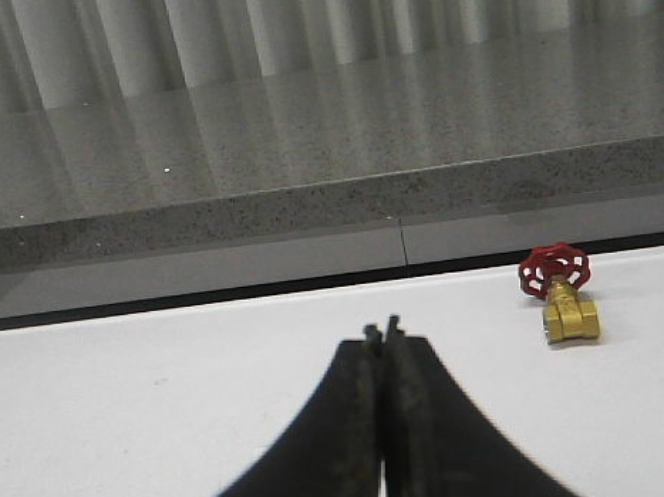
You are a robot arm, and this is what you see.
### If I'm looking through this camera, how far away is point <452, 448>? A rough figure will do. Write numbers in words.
eight centimetres

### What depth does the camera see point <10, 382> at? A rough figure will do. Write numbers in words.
fifty-eight centimetres

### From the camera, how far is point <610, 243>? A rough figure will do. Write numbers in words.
fifty-eight centimetres

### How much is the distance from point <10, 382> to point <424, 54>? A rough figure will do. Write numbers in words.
seventy-six centimetres

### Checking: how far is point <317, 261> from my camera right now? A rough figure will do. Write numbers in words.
sixty-two centimetres

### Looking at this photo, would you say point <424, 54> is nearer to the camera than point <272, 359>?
no

